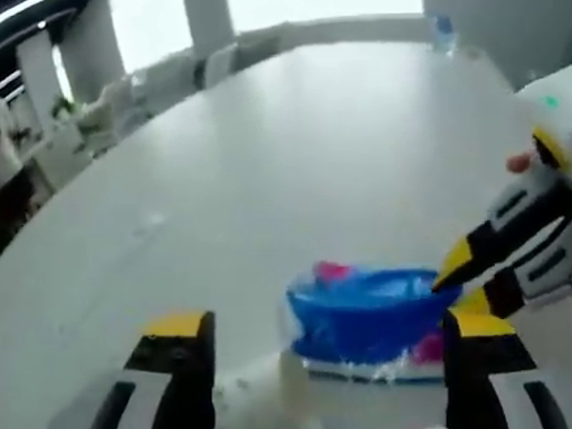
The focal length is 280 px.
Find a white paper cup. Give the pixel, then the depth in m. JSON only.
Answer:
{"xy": [260, 398], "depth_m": 0.130}

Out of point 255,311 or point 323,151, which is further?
point 323,151

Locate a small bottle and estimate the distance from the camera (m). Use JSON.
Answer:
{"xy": [444, 32], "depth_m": 0.934}

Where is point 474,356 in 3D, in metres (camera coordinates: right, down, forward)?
(0.058, 0.048, 0.066)

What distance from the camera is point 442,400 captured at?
146mm

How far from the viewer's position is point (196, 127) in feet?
2.306

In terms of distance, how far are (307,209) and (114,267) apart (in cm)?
29.1

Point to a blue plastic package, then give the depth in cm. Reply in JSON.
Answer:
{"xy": [361, 310], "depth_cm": 18.1}

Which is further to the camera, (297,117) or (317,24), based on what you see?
(317,24)

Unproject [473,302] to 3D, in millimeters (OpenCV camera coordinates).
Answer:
(113, 57, 137)

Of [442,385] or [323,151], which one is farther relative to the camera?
[323,151]

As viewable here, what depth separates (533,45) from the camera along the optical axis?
105.6cm

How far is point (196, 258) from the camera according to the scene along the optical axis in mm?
323

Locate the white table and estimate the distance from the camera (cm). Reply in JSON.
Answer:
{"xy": [328, 140], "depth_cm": 47.6}

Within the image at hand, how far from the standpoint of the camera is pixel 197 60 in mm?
2111

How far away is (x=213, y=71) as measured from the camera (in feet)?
3.663

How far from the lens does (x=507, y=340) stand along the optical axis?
0.066m

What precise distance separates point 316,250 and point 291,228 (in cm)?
4.8

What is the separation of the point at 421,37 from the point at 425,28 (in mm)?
83

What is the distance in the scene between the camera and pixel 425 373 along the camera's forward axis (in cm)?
16.7

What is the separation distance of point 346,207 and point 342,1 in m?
2.142
